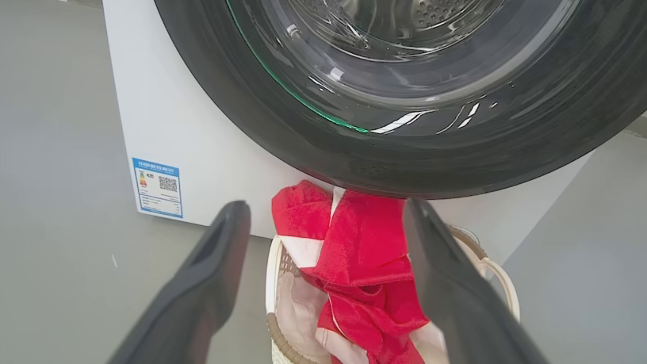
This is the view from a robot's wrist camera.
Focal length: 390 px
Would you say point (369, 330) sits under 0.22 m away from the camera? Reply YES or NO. NO.
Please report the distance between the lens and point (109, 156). Point (109, 156) sits 0.761 m from the camera.
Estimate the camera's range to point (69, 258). The range from the camera to point (69, 258) is 0.587 m.
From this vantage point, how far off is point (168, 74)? Point (168, 74) has a depth from the camera of 0.466 m.
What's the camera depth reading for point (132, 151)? Seen from the camera, point (132, 151) lies at a depth of 0.556 m.
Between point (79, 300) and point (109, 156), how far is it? Point (79, 300) lies at a distance from point (109, 156) of about 0.316 m.
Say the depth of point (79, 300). Relative to the camera, point (79, 300) sits at a depth of 0.546 m.
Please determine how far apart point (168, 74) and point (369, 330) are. The distance separating point (168, 74) and point (369, 330) is roughly 0.400 m.
